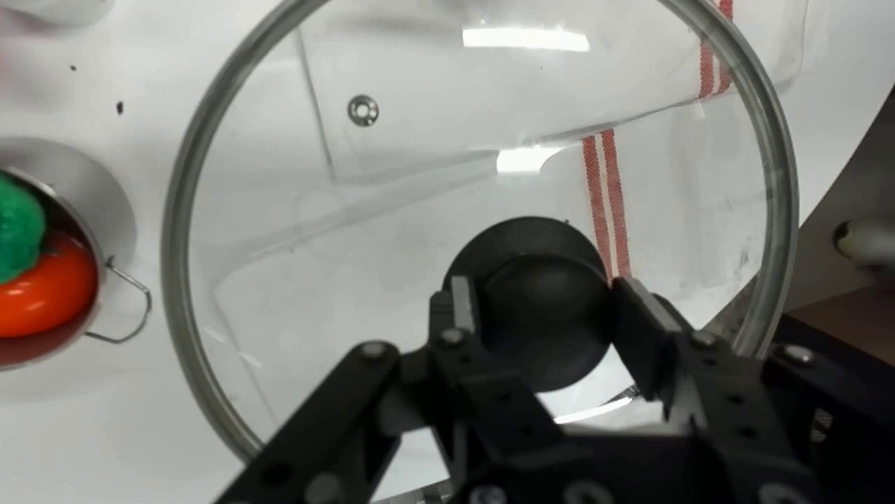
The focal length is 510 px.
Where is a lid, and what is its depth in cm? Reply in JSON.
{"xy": [408, 121], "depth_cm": 30.4}
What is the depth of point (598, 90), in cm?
32.8
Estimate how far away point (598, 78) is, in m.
0.326
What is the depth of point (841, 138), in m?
0.400
